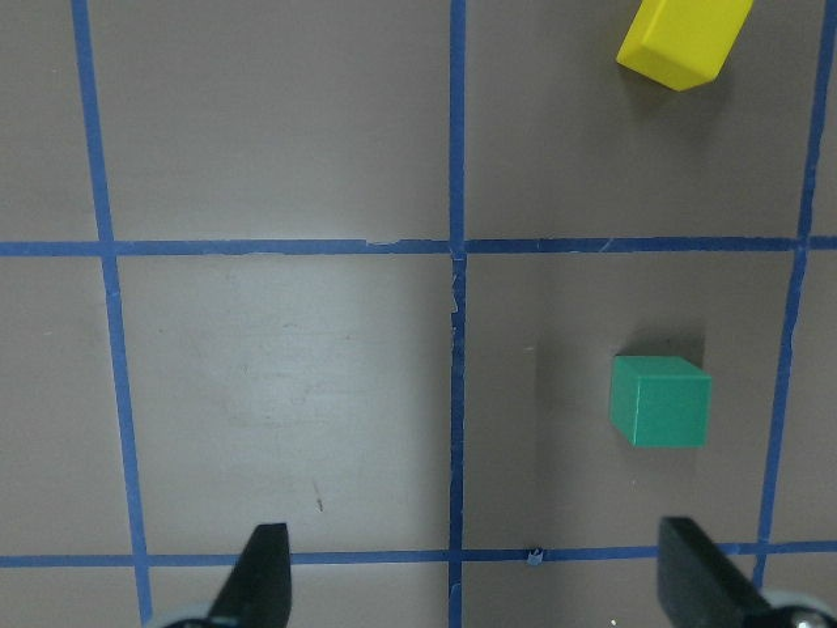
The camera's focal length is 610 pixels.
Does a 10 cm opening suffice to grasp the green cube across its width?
yes
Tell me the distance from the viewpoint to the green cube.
roughly 39.3 cm
